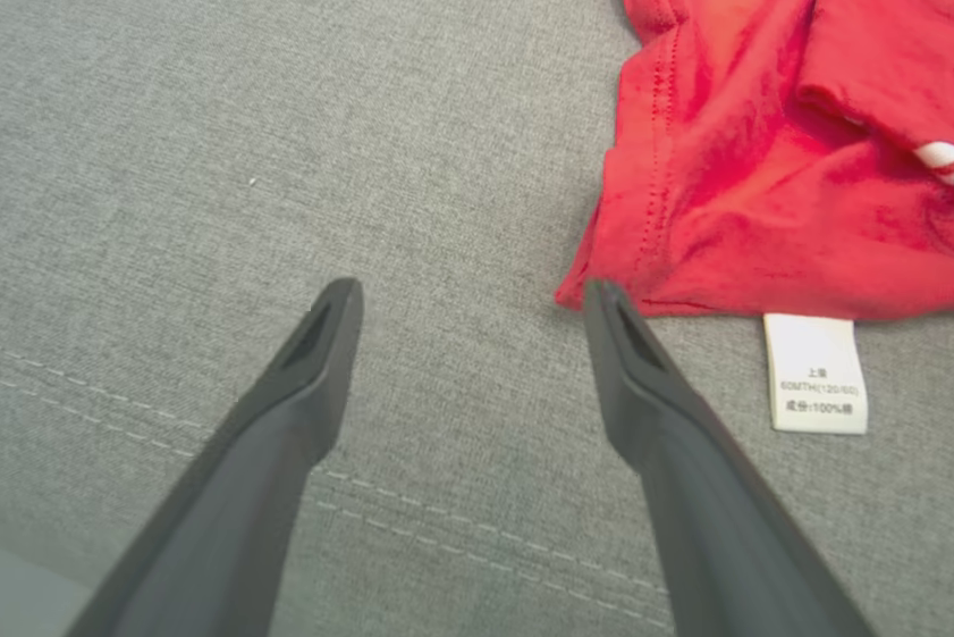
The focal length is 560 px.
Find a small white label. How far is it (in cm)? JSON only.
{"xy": [816, 378], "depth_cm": 15.0}
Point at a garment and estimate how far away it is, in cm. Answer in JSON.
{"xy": [836, 52], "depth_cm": 19.7}
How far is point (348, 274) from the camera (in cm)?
15.5
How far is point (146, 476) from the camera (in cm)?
14.3
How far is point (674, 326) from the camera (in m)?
0.155
